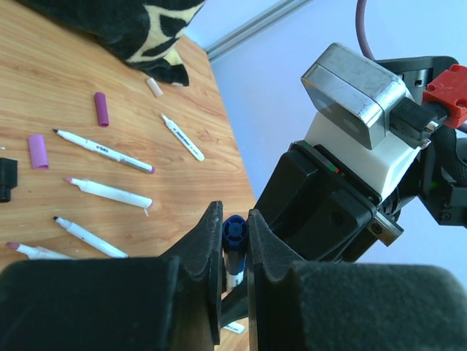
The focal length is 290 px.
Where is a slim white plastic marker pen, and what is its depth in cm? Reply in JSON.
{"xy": [171, 124], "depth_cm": 46.3}
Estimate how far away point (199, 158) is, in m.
0.510
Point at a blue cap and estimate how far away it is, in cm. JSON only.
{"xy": [236, 226], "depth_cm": 12.3}
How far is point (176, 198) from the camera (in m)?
0.419
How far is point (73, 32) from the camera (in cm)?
35.2
